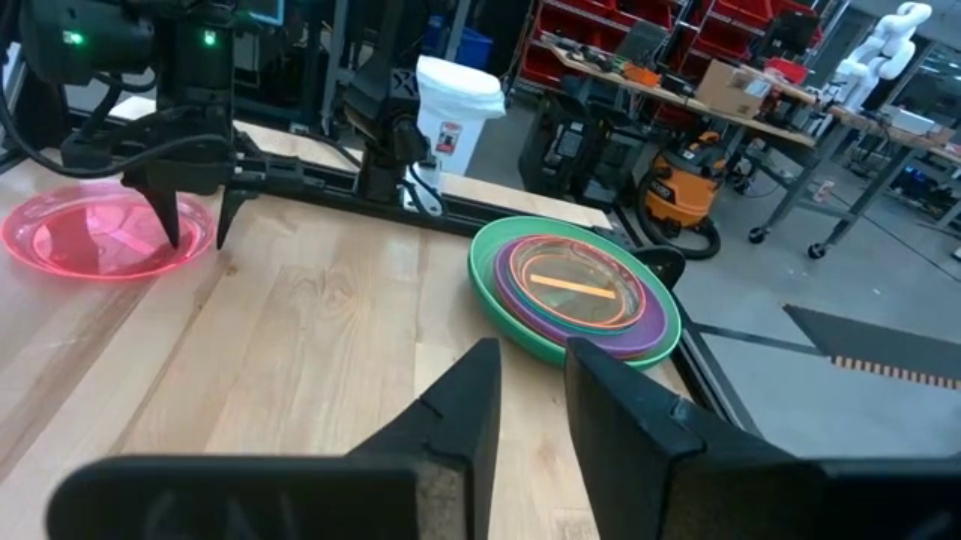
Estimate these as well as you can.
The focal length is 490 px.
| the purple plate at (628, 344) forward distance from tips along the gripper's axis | 334 mm |
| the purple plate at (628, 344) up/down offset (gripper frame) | down 182 mm |
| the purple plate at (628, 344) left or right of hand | right |
